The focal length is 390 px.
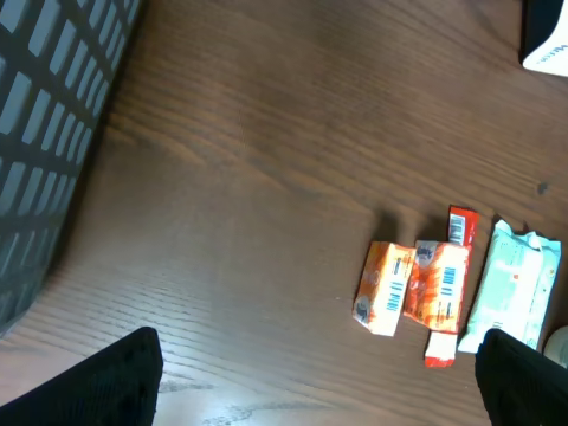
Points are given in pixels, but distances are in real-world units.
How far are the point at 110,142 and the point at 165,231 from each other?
0.09 metres

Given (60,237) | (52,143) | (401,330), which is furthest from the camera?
(401,330)

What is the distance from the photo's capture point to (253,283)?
1.131ft

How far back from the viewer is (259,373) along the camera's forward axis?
34.3 centimetres

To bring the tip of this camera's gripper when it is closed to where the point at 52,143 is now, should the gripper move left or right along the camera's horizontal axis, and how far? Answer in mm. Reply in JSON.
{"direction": "left", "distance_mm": 134}

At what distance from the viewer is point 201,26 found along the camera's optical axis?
34.5 cm

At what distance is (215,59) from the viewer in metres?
0.35

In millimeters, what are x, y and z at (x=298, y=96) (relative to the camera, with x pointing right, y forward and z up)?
(14, 355, 107)

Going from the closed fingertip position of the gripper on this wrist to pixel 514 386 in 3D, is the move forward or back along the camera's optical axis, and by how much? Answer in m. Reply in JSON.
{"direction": "back", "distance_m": 0.020}

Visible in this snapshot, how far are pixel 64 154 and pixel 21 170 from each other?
2.07 inches

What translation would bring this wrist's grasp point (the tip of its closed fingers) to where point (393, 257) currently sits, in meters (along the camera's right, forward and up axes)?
(0.083, 0.213, -0.002)

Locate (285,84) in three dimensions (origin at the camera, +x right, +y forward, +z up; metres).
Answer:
(0.002, 0.353, 0.118)

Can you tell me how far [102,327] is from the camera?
328 mm

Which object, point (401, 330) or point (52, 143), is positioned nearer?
point (52, 143)

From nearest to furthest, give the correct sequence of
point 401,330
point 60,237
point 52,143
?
1. point 52,143
2. point 60,237
3. point 401,330

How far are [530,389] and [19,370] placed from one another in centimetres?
36.9

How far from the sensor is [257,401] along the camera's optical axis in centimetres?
34.2

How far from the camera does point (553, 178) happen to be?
390mm

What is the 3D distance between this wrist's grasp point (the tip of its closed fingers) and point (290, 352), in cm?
26.9

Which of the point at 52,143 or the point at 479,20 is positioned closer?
the point at 52,143

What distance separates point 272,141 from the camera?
1.150 feet

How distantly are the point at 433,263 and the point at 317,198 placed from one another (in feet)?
0.39

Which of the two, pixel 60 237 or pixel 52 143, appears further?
pixel 60 237

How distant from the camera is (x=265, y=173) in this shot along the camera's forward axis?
0.35 meters

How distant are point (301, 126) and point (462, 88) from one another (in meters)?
0.17

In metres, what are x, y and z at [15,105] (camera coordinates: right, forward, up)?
(-0.113, 0.171, 0.045)

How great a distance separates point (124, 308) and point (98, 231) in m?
0.07
